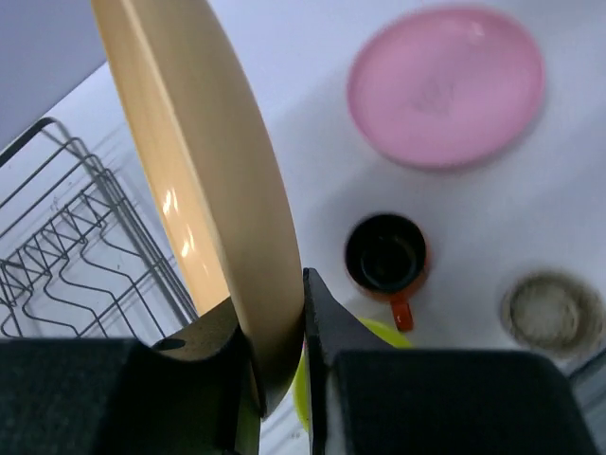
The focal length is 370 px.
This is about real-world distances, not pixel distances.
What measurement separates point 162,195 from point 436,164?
0.282 meters

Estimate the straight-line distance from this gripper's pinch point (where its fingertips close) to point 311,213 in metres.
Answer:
0.276

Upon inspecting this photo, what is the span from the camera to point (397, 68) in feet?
1.448

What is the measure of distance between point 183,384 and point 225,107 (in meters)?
0.062

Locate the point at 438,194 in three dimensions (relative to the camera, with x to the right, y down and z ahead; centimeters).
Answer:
(14.5, -3.7, 39.0)

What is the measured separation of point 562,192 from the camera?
35.9 cm

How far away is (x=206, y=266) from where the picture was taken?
0.216 m

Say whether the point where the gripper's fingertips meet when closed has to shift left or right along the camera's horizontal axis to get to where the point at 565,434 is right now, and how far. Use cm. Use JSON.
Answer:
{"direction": "right", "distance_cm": 2.7}

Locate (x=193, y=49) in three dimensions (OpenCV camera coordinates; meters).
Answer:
(-0.024, -0.041, 0.083)

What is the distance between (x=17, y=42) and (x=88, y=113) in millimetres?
117

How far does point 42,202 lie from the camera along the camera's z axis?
0.540 metres

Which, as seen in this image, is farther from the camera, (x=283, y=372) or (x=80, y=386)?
(x=283, y=372)

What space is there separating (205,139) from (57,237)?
0.535 meters

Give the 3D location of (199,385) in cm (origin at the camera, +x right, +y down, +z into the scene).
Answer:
(-1.4, 2.1, 5.0)

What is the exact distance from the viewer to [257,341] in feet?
0.291

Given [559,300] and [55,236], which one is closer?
[559,300]

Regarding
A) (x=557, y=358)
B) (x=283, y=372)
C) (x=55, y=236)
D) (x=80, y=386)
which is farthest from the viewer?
(x=55, y=236)

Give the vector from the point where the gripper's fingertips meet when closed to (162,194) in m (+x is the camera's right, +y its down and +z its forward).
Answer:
(-0.081, -0.040, 0.083)

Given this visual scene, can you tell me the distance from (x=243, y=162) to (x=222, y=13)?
0.576m

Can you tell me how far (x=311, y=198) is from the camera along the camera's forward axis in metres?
0.429

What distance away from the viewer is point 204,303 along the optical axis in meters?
0.219

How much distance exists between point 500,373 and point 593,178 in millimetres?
422

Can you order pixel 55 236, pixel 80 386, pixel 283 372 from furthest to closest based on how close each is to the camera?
pixel 55 236, pixel 283 372, pixel 80 386

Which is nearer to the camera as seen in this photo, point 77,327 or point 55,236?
point 77,327

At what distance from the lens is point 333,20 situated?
49.9 centimetres

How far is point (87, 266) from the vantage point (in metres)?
0.484

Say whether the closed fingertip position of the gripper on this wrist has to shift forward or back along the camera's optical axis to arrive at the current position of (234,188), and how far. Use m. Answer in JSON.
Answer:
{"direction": "back", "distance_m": 0.065}
